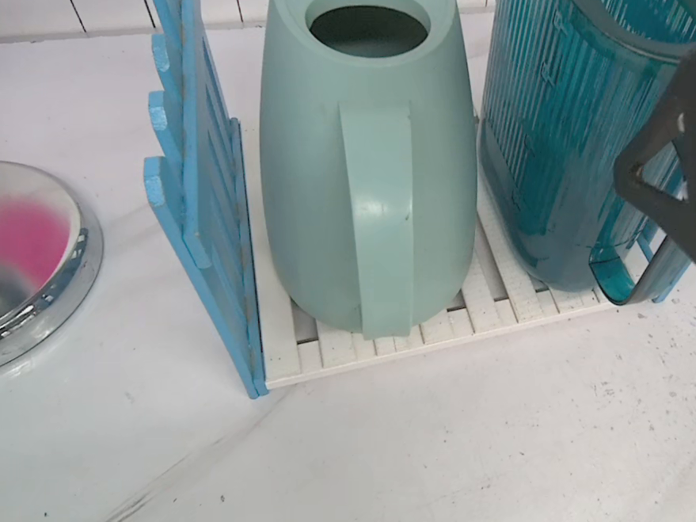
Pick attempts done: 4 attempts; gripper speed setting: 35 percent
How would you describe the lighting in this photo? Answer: Bright and fairly even
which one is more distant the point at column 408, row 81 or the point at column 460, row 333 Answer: the point at column 460, row 333
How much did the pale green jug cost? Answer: I can't tell the price of the jug from the photo.
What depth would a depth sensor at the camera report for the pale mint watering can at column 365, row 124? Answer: around 8.5 inches
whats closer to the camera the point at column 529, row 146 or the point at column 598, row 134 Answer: the point at column 598, row 134
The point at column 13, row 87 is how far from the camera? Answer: around 19.1 inches
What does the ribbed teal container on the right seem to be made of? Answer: It seems to be made of clear, tinted plastic or glass.
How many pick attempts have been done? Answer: 4 pick attempts have been done.
